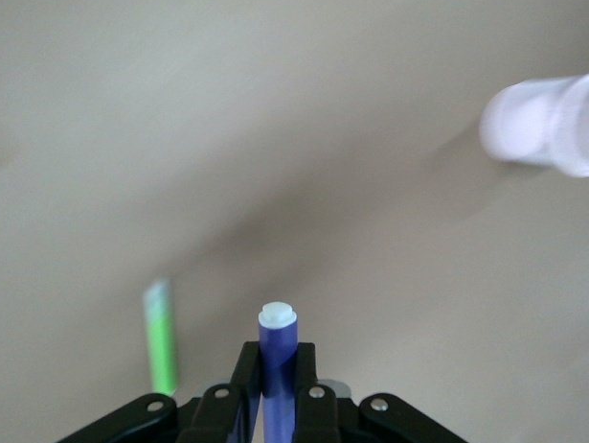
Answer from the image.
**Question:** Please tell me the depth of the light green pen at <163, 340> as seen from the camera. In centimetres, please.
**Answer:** approximately 37.0 centimetres

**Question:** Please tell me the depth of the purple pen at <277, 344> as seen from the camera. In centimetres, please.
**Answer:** approximately 14.3 centimetres

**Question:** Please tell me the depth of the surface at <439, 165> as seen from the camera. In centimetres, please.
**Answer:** approximately 37.9 centimetres

